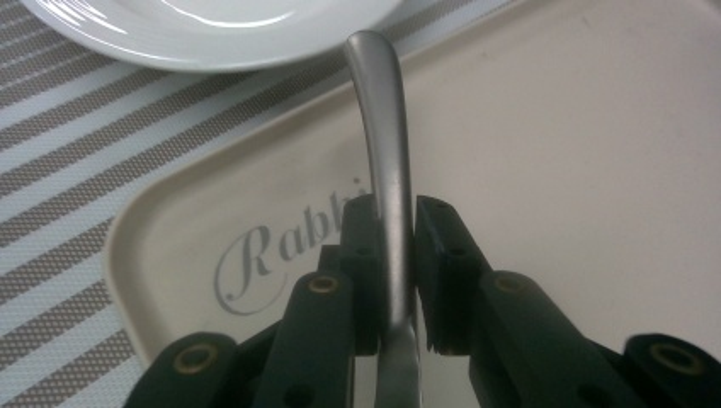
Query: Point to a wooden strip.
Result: Wooden strip not visible.
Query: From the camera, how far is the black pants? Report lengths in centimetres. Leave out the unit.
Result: Can't see any black pants.
Query: Could you figure out which of the surface at <245, 201> and the metal utensil handle is farther away?
Result: surface at <245, 201>
